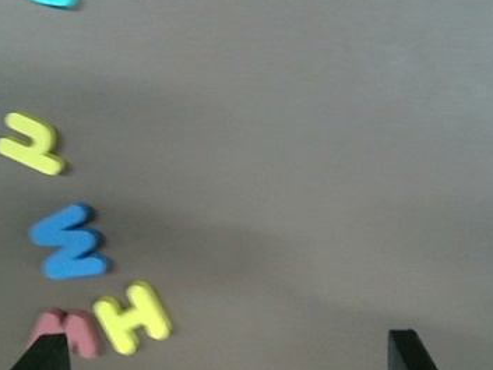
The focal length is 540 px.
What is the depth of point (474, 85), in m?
0.28
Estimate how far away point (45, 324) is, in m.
0.29
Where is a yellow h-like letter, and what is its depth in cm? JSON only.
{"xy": [120, 321], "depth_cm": 28.8}
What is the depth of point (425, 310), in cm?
29.2
